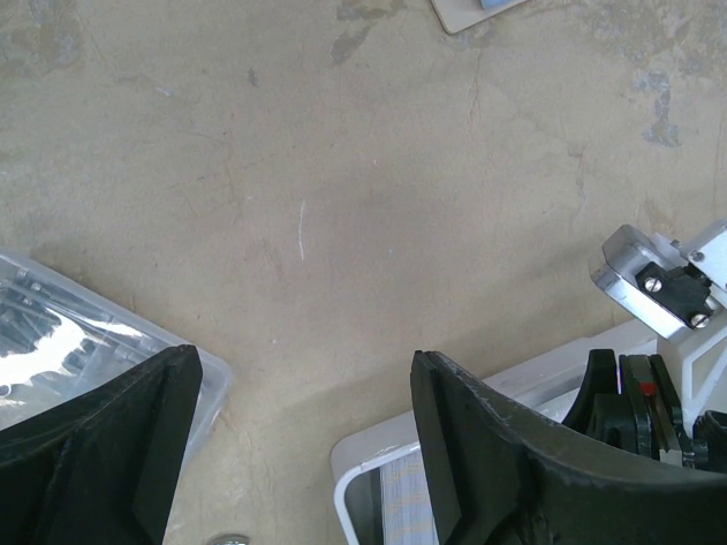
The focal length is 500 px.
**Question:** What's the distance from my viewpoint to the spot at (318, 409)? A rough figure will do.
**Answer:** 31 centimeters

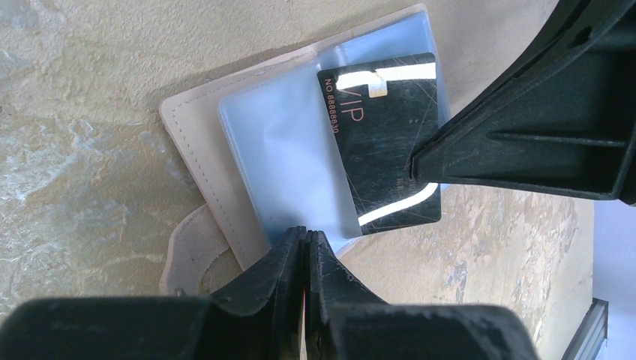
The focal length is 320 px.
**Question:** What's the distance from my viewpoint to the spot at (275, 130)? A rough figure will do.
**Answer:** 14 centimeters

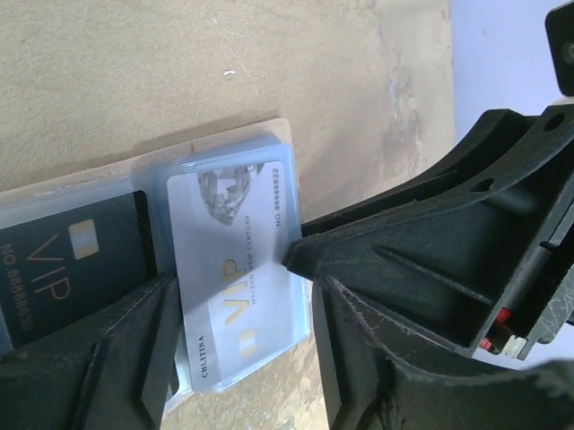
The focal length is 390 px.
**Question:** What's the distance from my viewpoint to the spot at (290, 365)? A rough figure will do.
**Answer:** 22 centimeters

